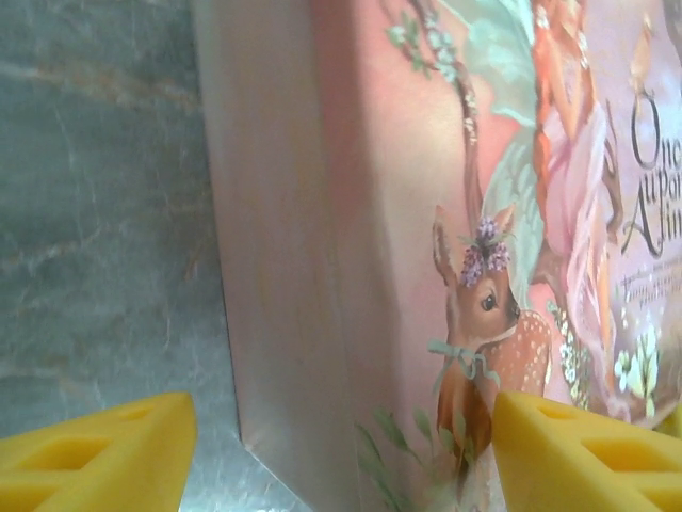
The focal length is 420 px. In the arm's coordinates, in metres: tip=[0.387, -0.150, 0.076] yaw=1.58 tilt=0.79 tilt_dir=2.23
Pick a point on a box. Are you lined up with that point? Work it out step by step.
Box: pixel (320, 267)
Going straight down, the gripper lands at: (341, 412)
Gap right in the picture ~ -0.006 m
Gap up in the picture ~ 0.033 m
Picture right, in the arm's axes = (cos(yaw), sin(yaw)) = (cos(1.58), sin(1.58)) = (-0.009, 1.000)
Picture up, in the arm's axes = (-sin(yaw), cos(yaw)) = (-1.000, -0.009)
Move = gap right * picture right + gap up * picture up = -0.006 * (-0.009, 1.000) + 0.033 * (-1.000, -0.009) = (-0.033, -0.006) m
New position = tip + move = (0.387, -0.150) + (-0.033, -0.006) = (0.354, -0.156) m
Distance to move = sqrt((-0.033)**2 + (-0.006)**2) = 0.034 m
Lined up (within 0.02 m)? 0.034 >= 0.02, so no
